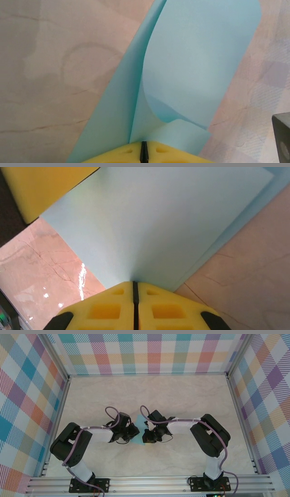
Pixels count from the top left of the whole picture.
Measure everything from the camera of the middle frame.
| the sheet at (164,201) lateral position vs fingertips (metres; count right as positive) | +0.01 |
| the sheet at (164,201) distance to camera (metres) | 0.07 |
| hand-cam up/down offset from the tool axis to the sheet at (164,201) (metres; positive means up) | +0.05 |
